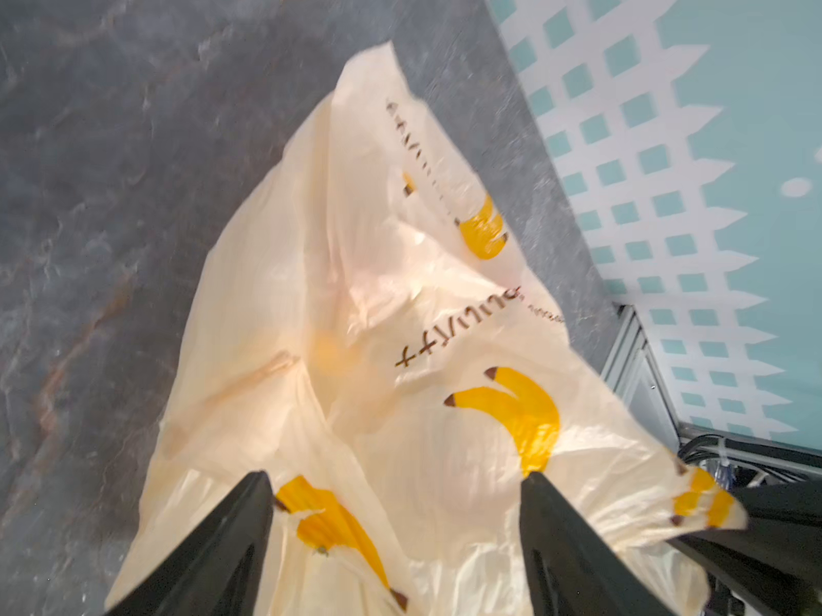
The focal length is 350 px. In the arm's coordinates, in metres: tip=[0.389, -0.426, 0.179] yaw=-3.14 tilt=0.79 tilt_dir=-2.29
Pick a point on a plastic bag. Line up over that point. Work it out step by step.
Plastic bag: at (435, 315)
Spot straight below the gripper: (249, 402)
Offset right in the image ~ 0.055 m
Offset up in the image ~ 0.050 m
Image right, in the arm's axes = (cos(yaw), sin(yaw)) = (cos(-3.14), sin(-3.14)) = (-1.000, -0.002)
Image up, in the arm's axes = (-sin(yaw), cos(yaw)) = (0.002, -1.000)
Move = offset right * image right + offset up * image up = 0.055 * (-1.000, -0.002) + 0.050 * (0.002, -1.000) = (-0.055, -0.050) m
Goal = tip + move = (0.389, -0.426) + (-0.055, -0.050) = (0.334, -0.476) m
Length of the move = sqrt((-0.055)**2 + (-0.050)**2) = 0.074 m
Lined up before the move (within 0.02 m)? 0.074 >= 0.02, so no
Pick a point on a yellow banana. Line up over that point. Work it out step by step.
Yellow banana: at (524, 411)
Spot straight below the gripper: (249, 402)
Offset right in the image ~ 0.075 m
Offset up in the image ~ 0.011 m, after correcting for the viewing angle (in raw pixels, the point is below the landing spot)
Image right, in the arm's axes = (cos(yaw), sin(yaw)) = (cos(-3.14), sin(-3.14)) = (-1.000, -0.002)
Image up, in the arm's axes = (-sin(yaw), cos(yaw)) = (0.002, -1.000)
Move = offset right * image right + offset up * image up = 0.075 * (-1.000, -0.002) + 0.011 * (0.002, -1.000) = (-0.075, -0.011) m
Goal = tip + move = (0.389, -0.426) + (-0.075, -0.011) = (0.314, -0.437) m
Length of the move = sqrt((-0.075)**2 + (-0.011)**2) = 0.076 m
Lined up before the move (within 0.02 m)? 0.076 >= 0.02, so no
